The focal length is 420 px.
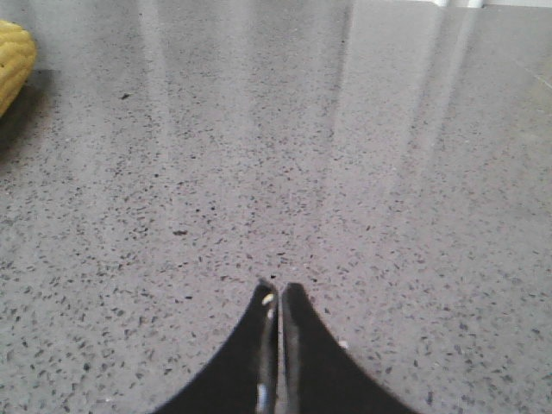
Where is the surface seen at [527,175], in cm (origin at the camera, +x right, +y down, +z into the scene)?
(15.1, -1.4, 25.9)

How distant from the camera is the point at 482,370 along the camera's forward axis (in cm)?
15.1

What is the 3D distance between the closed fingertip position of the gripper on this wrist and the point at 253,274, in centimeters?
6.2

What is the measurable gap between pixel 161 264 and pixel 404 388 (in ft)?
0.344

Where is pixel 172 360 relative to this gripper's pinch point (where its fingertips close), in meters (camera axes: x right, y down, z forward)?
(-0.037, 0.024, 0.028)

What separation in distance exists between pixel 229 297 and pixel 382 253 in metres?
0.074

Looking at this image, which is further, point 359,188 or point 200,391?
point 359,188

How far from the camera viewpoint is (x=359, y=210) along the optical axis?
0.717 feet

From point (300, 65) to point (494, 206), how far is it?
22.2 centimetres

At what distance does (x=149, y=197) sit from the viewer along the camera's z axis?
21.5 centimetres

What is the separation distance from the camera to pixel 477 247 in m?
0.203

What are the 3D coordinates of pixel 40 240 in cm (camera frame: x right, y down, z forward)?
(-10.4, 1.8, 18.6)

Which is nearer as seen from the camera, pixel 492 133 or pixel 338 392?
pixel 338 392

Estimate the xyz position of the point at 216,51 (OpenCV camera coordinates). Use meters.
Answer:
(-0.059, -0.139, 0.401)

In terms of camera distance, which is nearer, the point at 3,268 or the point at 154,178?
the point at 3,268

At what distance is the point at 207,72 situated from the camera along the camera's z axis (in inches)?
14.13

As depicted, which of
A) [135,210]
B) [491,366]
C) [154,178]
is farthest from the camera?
[154,178]

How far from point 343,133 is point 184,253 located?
149 millimetres

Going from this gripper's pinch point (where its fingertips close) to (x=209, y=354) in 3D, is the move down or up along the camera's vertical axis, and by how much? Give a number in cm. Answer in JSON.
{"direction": "down", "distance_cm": 2.3}

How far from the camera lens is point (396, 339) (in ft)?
0.518

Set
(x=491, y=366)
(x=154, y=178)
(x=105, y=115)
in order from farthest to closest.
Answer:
(x=105, y=115), (x=154, y=178), (x=491, y=366)

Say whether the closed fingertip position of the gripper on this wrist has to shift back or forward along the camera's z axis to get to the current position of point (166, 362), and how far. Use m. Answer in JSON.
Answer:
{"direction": "forward", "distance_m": 0.027}

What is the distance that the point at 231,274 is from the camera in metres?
0.178

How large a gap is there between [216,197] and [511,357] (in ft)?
0.479

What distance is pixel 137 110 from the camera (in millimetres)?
291

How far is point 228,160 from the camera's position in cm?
24.8

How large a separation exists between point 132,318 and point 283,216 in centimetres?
8.6
